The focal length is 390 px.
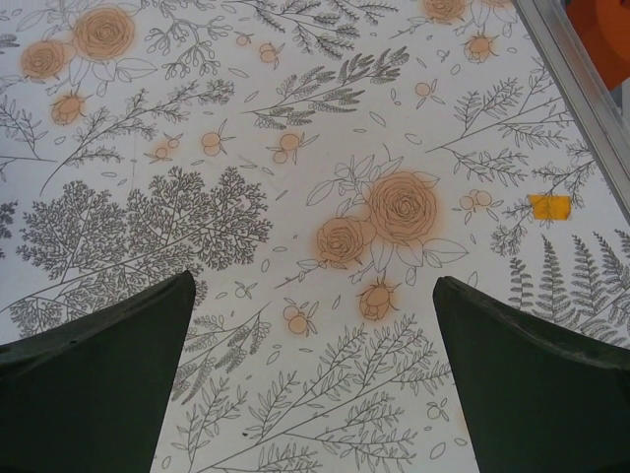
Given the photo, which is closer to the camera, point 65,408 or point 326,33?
point 65,408

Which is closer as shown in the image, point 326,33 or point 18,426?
point 18,426

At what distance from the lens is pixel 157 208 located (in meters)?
0.225

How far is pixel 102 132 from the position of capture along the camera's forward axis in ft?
0.765

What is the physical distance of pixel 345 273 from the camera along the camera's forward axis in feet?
0.714

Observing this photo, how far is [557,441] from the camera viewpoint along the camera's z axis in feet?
0.242

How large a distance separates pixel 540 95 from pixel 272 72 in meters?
0.168

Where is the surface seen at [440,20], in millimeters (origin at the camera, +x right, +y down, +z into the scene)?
(80, -139, 248)

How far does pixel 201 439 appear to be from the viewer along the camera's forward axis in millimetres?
201

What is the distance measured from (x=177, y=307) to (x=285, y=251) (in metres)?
0.093

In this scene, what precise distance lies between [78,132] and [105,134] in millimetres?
17

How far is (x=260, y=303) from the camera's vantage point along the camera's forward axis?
214 mm

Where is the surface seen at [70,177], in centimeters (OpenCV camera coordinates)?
(-14.7, -3.4, 22.8)

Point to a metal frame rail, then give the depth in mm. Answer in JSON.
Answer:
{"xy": [580, 75], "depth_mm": 244}

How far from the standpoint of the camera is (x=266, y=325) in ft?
0.696

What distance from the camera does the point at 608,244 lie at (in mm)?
222

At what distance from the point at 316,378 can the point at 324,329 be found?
0.026 m
